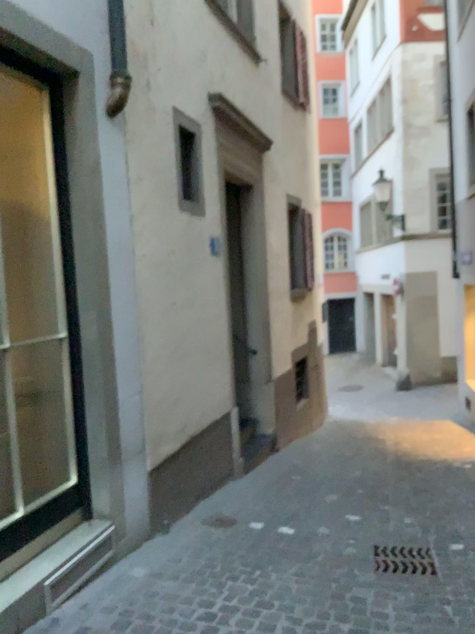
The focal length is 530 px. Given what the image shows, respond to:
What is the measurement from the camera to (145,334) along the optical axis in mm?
3510

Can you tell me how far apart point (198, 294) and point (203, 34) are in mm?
2300

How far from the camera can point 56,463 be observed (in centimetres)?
331

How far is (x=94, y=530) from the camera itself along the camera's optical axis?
3.03 metres

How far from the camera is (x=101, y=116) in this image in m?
3.11

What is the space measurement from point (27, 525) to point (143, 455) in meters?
0.86

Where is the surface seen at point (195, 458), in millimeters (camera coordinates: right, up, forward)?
(-327, -1181, 4262)

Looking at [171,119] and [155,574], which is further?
[171,119]

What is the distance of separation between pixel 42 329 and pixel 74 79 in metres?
1.62

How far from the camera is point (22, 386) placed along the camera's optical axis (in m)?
2.69

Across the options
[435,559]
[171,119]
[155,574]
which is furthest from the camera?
[171,119]

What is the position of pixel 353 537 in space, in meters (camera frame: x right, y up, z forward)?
(0.80, -1.55, 3.63)

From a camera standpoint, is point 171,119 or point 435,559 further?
point 171,119

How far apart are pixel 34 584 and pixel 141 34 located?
10.5 feet

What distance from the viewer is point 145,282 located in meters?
3.52

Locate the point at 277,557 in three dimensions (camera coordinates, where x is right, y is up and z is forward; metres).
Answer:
(0.25, -1.52, 3.28)

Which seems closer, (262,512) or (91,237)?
(91,237)

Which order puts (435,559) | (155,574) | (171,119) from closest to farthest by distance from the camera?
(155,574)
(435,559)
(171,119)

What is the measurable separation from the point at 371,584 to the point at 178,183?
2960 mm

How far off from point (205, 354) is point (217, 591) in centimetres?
202

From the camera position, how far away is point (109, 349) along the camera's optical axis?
10.3 feet

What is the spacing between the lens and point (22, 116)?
352cm

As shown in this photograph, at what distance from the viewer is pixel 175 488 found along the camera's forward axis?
3.89 meters
